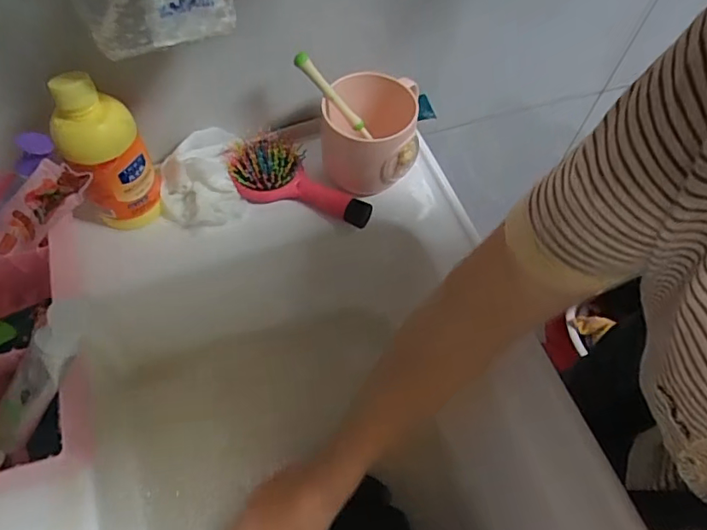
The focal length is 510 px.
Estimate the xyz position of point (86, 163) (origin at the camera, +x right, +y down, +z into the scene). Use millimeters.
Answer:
(-211, -80, 398)

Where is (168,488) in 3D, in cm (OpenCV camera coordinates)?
(-16.6, 20.0, 45.4)

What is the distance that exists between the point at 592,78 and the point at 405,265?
0.367 meters

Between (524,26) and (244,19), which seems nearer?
(244,19)

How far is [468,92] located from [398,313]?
10.73 inches

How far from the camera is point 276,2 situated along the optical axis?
404 millimetres

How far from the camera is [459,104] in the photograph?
606 millimetres

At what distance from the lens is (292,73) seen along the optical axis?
1.600 ft

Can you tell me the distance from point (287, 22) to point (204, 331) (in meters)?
0.290

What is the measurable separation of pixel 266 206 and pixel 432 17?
0.237m

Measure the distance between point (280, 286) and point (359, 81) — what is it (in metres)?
0.207

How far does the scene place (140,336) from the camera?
0.466m

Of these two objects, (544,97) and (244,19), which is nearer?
(244,19)

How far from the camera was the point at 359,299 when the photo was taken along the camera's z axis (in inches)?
20.76

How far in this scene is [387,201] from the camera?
0.510 metres

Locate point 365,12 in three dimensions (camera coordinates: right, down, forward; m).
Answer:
(0.011, -0.221, 0.446)

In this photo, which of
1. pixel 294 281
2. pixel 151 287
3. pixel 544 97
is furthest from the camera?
pixel 544 97

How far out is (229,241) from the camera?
469 mm

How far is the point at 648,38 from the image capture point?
0.612 metres

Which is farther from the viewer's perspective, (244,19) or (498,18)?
(498,18)

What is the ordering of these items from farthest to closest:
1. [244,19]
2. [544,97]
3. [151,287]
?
[544,97] → [151,287] → [244,19]

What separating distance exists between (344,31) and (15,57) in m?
0.275

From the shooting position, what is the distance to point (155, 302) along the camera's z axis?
461 mm
